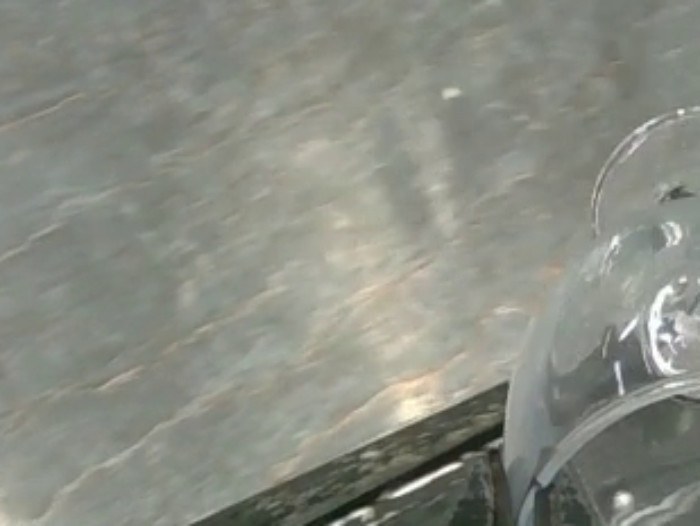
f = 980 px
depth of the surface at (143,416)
38 centimeters

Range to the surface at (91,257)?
37 centimeters

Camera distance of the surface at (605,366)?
13 centimeters

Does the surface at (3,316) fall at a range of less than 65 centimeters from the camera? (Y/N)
Y

